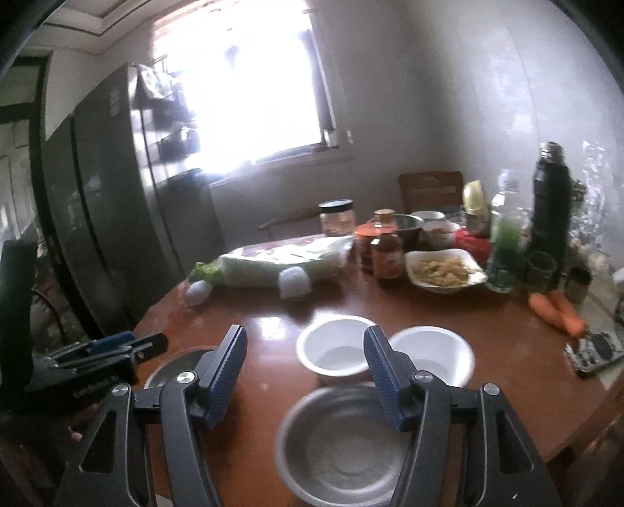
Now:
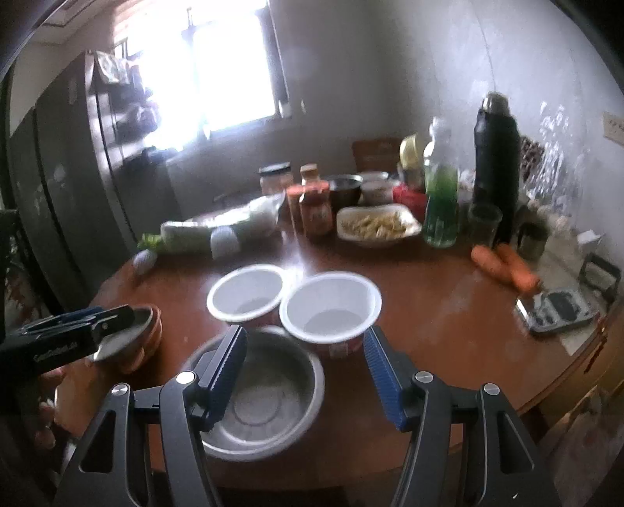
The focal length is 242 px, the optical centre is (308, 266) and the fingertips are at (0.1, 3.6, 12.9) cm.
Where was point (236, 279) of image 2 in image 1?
[326, 329]
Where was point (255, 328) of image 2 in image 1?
[356, 383]
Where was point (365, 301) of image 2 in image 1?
[452, 354]
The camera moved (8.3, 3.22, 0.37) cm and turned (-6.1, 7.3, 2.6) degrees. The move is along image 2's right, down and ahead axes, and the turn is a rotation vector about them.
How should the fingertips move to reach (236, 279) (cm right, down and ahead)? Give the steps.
In image 1: (326, 329)
Lens distortion: small
Without the rotation = (326, 329) rotated by (6.1, -7.3, -2.6) degrees = (297, 302)
Disparity in x = 297 - 236 = 61 px
Pixels from centre = 297 - 308 = -11 px
Depth = (focal length · move right - pixels from centre · move ahead) / disparity = (242 · 8.3 - (-11) · 0.37) / 61 = (2008.6 - (-4.07)) / 61 = 2012.67 / 61 = 33.0 cm
Right of the camera ≈ -10.0 cm
Down from the camera ≈ 1.8 cm
Offset = (right, down, depth) - fingertips = (-10.0, 1.8, 33.0) - (0.1, 3.6, 12.9) = (-10.1, -1.8, 20.1) cm
Between the fingers? no
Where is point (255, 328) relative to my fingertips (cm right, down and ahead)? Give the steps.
In image 1: (356, 383)
Lens distortion: too large to triangulate
Depth ≈ 25.2 cm
Right of the camera ≈ -5.7 cm
Down from the camera ≈ 6.7 cm
Offset = (right, down, depth) - fingertips = (-5.7, 6.7, 25.2) - (0.1, 3.6, 12.9) = (-5.8, 3.1, 12.3) cm
Between the fingers? no
